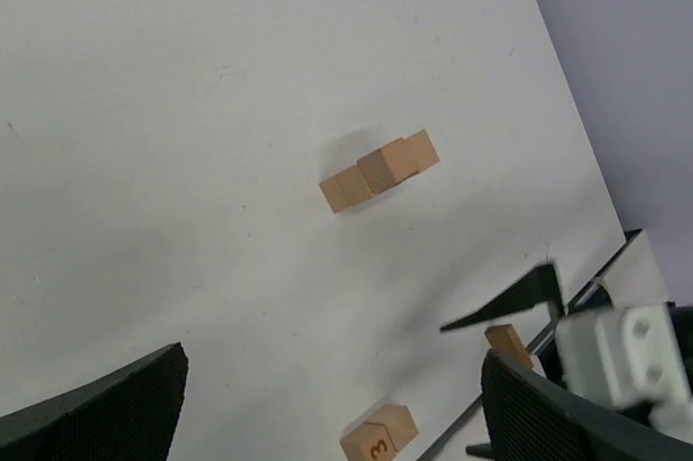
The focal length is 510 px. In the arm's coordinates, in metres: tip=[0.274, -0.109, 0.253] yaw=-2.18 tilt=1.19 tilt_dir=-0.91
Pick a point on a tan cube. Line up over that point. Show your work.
Tan cube: at (368, 447)
Spot straight below the gripper: (132, 380)
Error right in the picture ≈ 0.184 m
Error up in the picture ≈ -0.049 m
Picture right, in the arm's axes = (cos(yaw), sin(yaw)) = (cos(-2.18), sin(-2.18)) = (-0.572, -0.820)
Picture up, in the arm's axes = (-sin(yaw), cos(yaw)) = (0.820, -0.572)
Move = error right · picture right + error up · picture up = 0.184 · (-0.572, -0.820) + (-0.049) · (0.820, -0.572) = (-0.145, -0.123) m
New position = tip + move = (0.274, -0.109) + (-0.145, -0.123) = (0.129, -0.232) m
Length of the move = √((-0.145)² + (-0.123)²) = 0.190 m
Lined up to begin with (within 0.02 m)? 0.190 ≥ 0.02, so no
